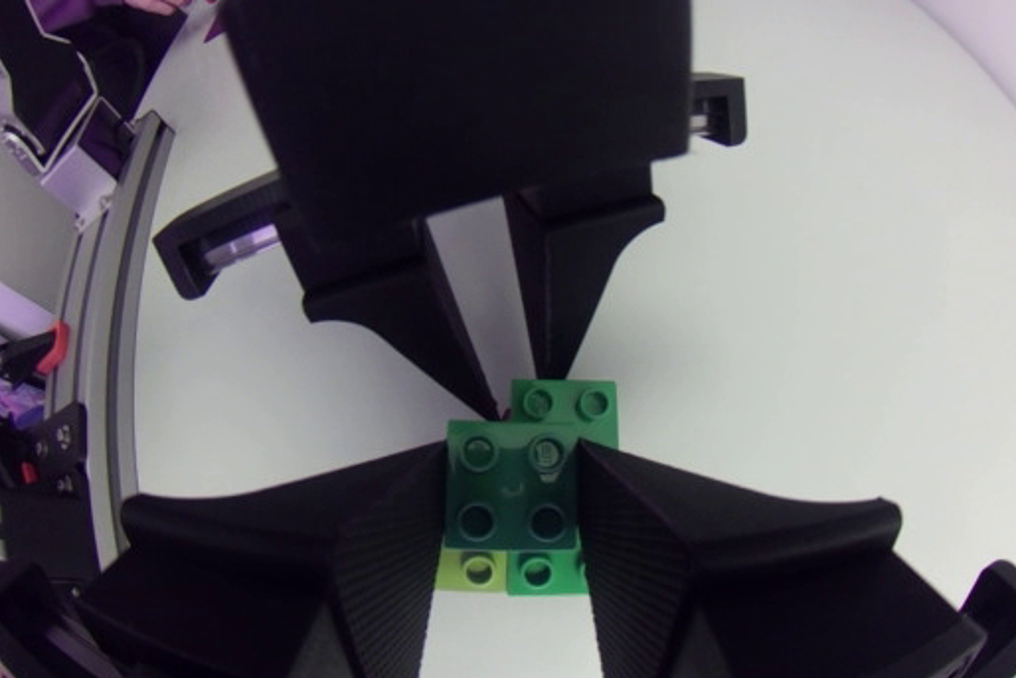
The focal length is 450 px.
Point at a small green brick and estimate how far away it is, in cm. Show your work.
Pixel: (578, 404)
Opposite edges: (510, 411), (614, 415)
Apparent size = sqrt((614 - 510)**2 + (415 - 411)**2) = 104 px
Actual size ~ 3.0 cm
Distance from the camera = focal length * actual size / apparent size = 450 * 3.0 / 104 = 13.0 cm
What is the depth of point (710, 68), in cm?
23.2
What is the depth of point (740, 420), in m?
0.160
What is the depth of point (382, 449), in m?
0.175
